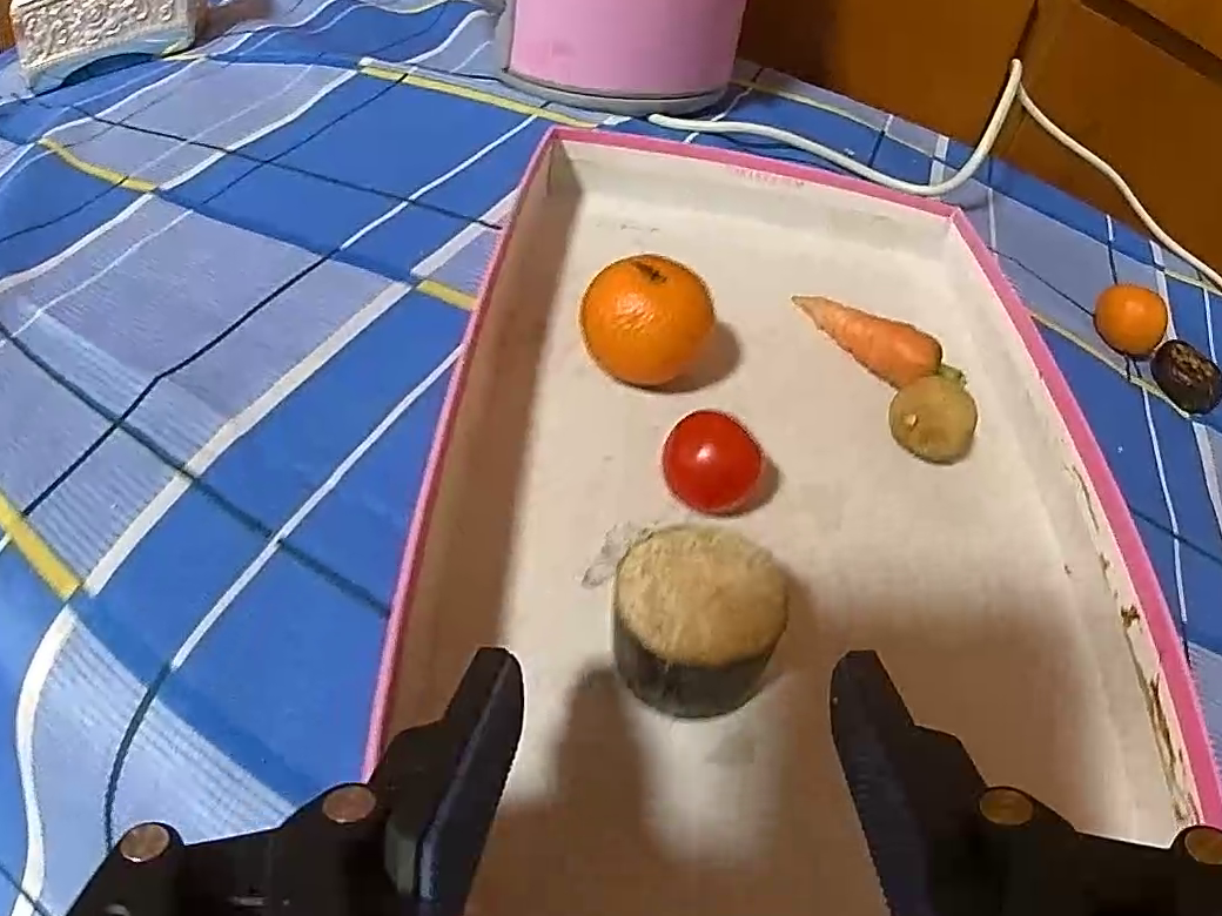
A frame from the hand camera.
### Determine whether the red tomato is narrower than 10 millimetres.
no

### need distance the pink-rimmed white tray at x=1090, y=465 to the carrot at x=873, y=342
86 millimetres

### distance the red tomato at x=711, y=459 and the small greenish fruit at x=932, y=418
79 millimetres

